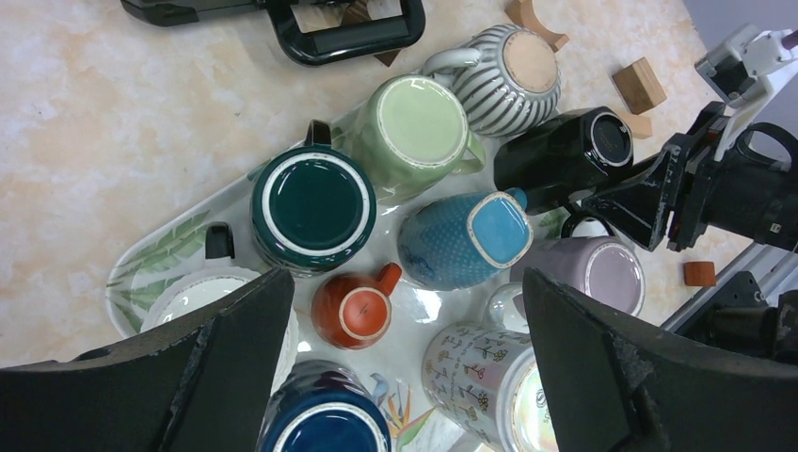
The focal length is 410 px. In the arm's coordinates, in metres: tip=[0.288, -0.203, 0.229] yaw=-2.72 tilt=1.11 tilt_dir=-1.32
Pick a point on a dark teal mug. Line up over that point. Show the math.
Dark teal mug: at (314, 201)
Where the gripper would land: (328, 296)
Offset right in the picture ≈ -0.020 m
Offset up in the picture ≈ 0.058 m
Picture right, in the arm's axes = (cos(yaw), sin(yaw)) = (cos(-2.72), sin(-2.72)) = (-0.912, -0.409)
Picture up, in the arm's axes = (-sin(yaw), cos(yaw)) = (0.409, -0.912)
Move = offset right × picture right + offset up × picture up = -0.020 × (-0.912, -0.409) + 0.058 × (0.409, -0.912) = (0.042, -0.045) m
Target = tip + move = (0.288, -0.203) + (0.042, -0.045) = (0.330, -0.248) m
Length of the move = √(0.042² + (-0.045)²) = 0.062 m
Lined up before the move (within 0.02 m)? 0.062 ≥ 0.02, so no
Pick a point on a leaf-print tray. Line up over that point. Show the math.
Leaf-print tray: at (165, 256)
Where the gripper would land: (328, 296)
Offset right in the picture ≈ -0.119 m
Offset up in the picture ≈ 0.028 m
Picture right, in the arm's axes = (cos(yaw), sin(yaw)) = (cos(-2.72), sin(-2.72)) = (-0.912, -0.409)
Picture up, in the arm's axes = (-sin(yaw), cos(yaw)) = (0.409, -0.912)
Move = offset right × picture right + offset up × picture up = -0.119 × (-0.912, -0.409) + 0.028 × (0.409, -0.912) = (0.120, 0.023) m
Target = tip + move = (0.288, -0.203) + (0.120, 0.023) = (0.408, -0.180) m
Length of the move = √(0.120² + 0.023²) = 0.122 m
Lined up before the move (within 0.02 m)? 0.122 ≥ 0.02, so no
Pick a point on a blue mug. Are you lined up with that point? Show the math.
Blue mug: at (467, 234)
Where the gripper would land: (328, 296)
Offset right in the picture ≈ 0.084 m
Offset up in the picture ≈ 0.041 m
Picture right, in the arm's axes = (cos(yaw), sin(yaw)) = (cos(-2.72), sin(-2.72)) = (-0.912, -0.409)
Picture up, in the arm's axes = (-sin(yaw), cos(yaw)) = (0.409, -0.912)
Move = offset right × picture right + offset up × picture up = 0.084 × (-0.912, -0.409) + 0.041 × (0.409, -0.912) = (-0.060, -0.072) m
Target = tip + move = (0.288, -0.203) + (-0.060, -0.072) = (0.228, -0.275) m
Length of the move = √((-0.060)² + (-0.072)²) = 0.094 m
Lined up (within 0.02 m)? 0.094 ≥ 0.02, so no
